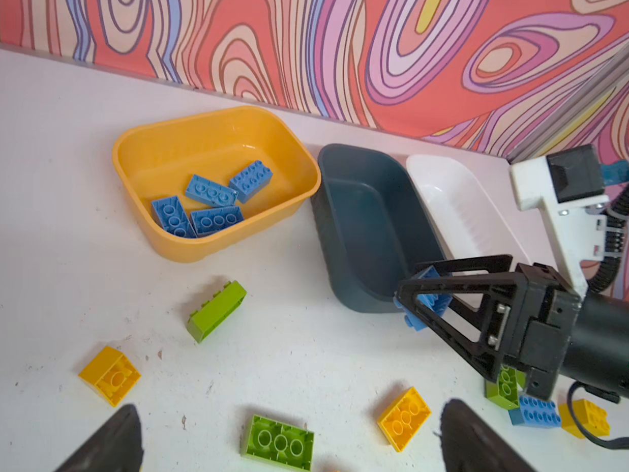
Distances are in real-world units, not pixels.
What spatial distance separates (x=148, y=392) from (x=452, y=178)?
1.956 feet

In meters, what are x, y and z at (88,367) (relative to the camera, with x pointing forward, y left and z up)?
(0.287, 0.200, -0.109)

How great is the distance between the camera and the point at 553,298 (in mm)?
214

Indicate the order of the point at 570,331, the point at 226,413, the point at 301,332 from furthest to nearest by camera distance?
the point at 301,332
the point at 226,413
the point at 570,331

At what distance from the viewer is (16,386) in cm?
27.1

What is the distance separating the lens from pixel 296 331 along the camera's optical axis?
16.07 inches

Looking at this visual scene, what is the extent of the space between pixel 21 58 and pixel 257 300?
1.513 ft

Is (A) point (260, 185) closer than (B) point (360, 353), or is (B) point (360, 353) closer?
(B) point (360, 353)

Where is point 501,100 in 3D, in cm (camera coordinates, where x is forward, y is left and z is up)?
(78.7, -40.8, 28.1)

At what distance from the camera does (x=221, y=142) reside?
0.49 metres

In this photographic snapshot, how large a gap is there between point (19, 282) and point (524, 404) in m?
0.60

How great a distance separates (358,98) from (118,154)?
48.9 cm

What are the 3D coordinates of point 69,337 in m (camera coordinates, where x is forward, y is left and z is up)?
(0.305, 0.232, -0.089)

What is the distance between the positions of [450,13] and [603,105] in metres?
0.44

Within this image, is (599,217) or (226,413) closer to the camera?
(599,217)

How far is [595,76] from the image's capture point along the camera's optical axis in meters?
0.78

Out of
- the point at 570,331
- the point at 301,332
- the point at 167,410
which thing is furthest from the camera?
the point at 301,332

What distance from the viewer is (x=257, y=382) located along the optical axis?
0.36 meters

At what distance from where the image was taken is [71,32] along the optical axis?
0.48 metres

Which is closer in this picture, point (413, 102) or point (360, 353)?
point (360, 353)

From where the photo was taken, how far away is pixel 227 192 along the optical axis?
45.4 centimetres

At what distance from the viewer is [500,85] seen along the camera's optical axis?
2.481 ft
